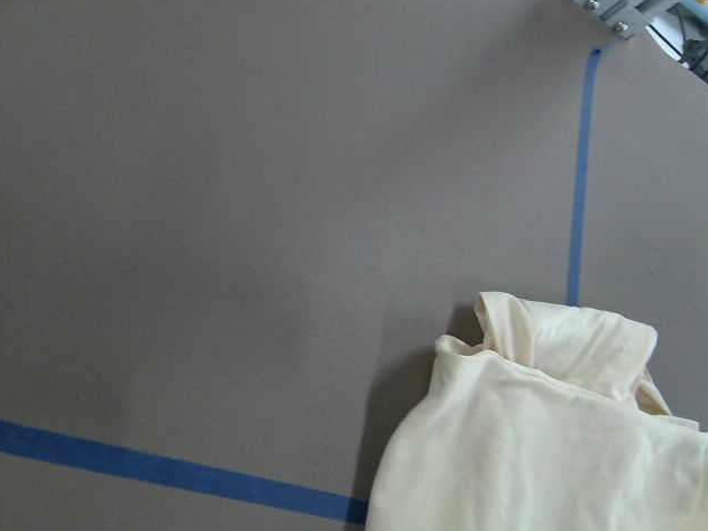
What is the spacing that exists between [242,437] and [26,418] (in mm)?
77

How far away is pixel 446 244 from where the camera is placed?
11.23 inches

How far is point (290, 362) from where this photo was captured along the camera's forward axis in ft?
0.746

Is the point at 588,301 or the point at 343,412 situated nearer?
the point at 343,412

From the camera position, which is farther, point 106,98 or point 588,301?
point 588,301

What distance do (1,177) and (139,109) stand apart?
0.061 m

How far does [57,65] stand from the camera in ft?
0.709

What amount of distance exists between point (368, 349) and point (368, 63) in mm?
159

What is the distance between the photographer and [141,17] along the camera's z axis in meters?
0.238

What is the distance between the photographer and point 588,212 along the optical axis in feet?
1.133

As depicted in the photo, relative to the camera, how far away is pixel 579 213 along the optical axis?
34.1cm

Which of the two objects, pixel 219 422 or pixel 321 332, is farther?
pixel 321 332

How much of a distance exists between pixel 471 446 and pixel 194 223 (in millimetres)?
162

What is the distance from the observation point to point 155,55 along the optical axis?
23.6 cm

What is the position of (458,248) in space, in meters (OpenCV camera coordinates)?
(0.058, -0.009, 0.289)

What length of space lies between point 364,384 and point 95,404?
111 mm

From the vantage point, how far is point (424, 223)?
28.2 cm

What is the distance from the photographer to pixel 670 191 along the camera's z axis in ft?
1.297

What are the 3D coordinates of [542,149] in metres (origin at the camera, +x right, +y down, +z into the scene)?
(0.123, -0.075, 0.340)

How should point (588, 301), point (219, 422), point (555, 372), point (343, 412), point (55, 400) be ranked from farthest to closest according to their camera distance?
1. point (588, 301)
2. point (555, 372)
3. point (343, 412)
4. point (219, 422)
5. point (55, 400)

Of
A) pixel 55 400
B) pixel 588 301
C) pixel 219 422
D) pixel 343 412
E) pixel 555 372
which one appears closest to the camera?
pixel 55 400

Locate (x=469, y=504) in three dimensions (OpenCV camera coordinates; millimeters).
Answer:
(53, 109, 238)

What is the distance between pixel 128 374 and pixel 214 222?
0.072m
